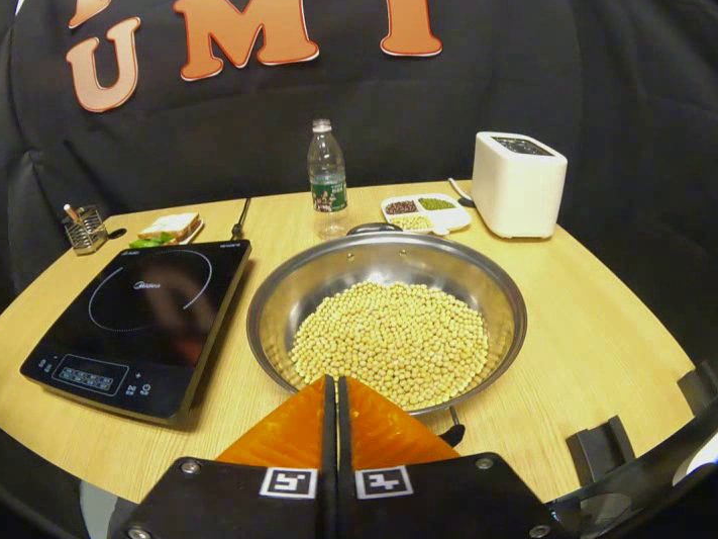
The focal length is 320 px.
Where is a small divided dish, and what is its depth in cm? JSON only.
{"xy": [404, 209], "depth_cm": 63.1}
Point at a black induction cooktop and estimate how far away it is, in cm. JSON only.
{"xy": [121, 351], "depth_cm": 25.3}
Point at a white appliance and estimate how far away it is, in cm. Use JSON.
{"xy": [516, 192], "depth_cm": 45.4}
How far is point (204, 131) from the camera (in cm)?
75.9
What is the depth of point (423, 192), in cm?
76.1
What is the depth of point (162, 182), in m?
0.823
